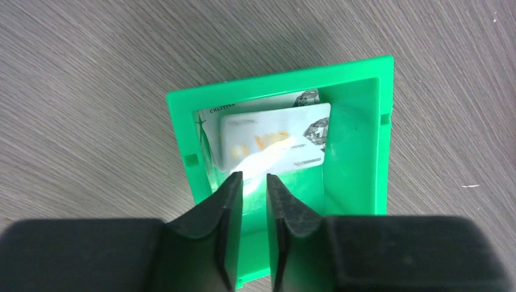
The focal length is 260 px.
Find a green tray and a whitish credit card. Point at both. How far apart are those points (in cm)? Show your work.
Green tray: pixel (341, 187), depth: about 21.4 cm
Whitish credit card: pixel (273, 141), depth: about 18.7 cm
Gap across the image: about 6.8 cm
Depth gap = 21.4 - 18.7 = 2.7 cm
Total distance = sqrt(gap across the image^2 + depth gap^2) = sqrt(6.8^2 + 2.7^2) = 7.3 cm
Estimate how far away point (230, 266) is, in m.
0.11
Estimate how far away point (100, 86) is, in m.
0.18
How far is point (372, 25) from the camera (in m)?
0.21
